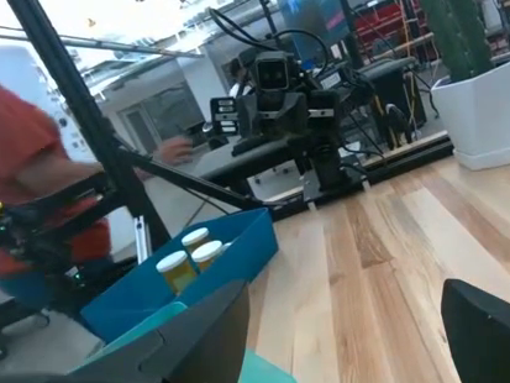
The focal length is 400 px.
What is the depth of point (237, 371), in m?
0.096
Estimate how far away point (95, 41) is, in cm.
444.9
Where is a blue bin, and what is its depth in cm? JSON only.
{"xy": [141, 294], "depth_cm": 61.8}
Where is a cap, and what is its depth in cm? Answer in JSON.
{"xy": [173, 260], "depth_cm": 57.8}
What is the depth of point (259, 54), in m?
0.586
